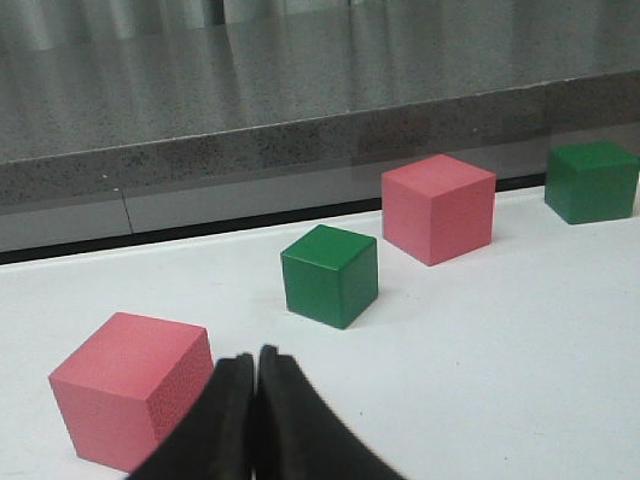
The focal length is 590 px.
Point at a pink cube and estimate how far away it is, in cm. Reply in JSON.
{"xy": [440, 197], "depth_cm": 42.9}
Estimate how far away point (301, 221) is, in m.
0.555
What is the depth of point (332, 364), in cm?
37.3
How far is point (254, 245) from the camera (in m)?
0.523
